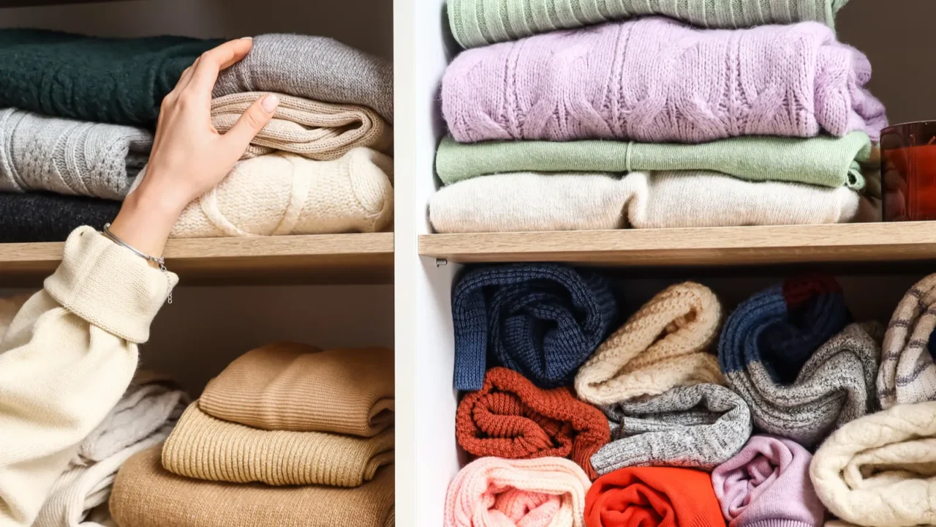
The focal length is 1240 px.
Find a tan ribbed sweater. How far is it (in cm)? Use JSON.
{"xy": [271, 453], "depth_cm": 106.6}
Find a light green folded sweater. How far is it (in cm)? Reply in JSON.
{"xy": [667, 159], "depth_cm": 96.7}
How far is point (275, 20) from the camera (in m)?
1.37
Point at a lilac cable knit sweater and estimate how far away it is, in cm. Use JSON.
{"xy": [662, 84], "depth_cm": 95.2}
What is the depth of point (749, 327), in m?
1.04
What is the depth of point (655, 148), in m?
0.97
